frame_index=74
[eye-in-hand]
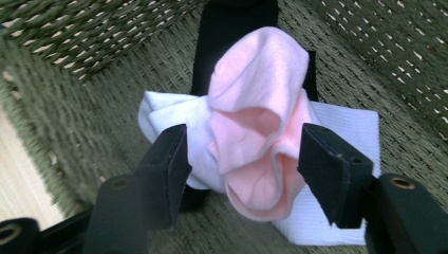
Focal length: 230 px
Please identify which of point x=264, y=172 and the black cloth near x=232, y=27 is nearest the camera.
Closer: point x=264, y=172
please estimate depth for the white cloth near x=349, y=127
Estimated at 20.7 centimetres.
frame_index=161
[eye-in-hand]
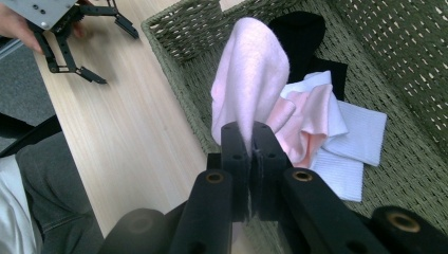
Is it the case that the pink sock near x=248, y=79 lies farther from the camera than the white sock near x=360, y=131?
No
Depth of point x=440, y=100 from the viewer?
Estimated at 25.5 centimetres.
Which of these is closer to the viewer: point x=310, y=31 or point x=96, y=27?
Point x=310, y=31 is in front.
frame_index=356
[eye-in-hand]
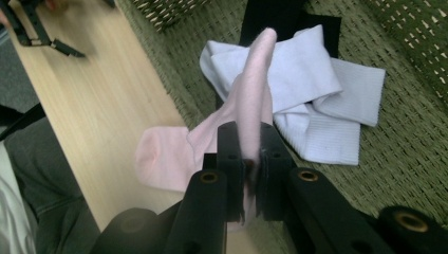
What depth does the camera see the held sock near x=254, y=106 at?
It's roughly 10.5 centimetres from the lens.
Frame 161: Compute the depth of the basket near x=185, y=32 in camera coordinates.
I'd estimate 27.9 centimetres.
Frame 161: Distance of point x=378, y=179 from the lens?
Roughly 28.8 centimetres from the viewpoint.
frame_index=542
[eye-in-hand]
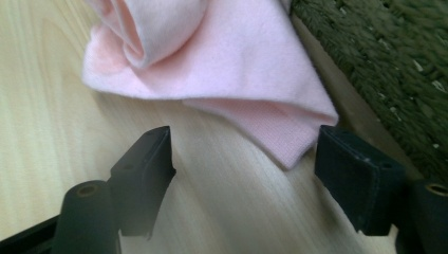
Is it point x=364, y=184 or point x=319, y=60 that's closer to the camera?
Point x=364, y=184 is closer.
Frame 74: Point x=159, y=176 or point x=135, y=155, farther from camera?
It would be point x=135, y=155.
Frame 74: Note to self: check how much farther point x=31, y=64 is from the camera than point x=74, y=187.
Approximately 4.5 centimetres.
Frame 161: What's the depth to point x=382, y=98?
Depth: 30.1 centimetres.
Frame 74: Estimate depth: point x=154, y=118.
17.6 centimetres, roughly.
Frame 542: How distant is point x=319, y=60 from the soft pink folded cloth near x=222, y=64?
About 5.4 centimetres, straight-line.
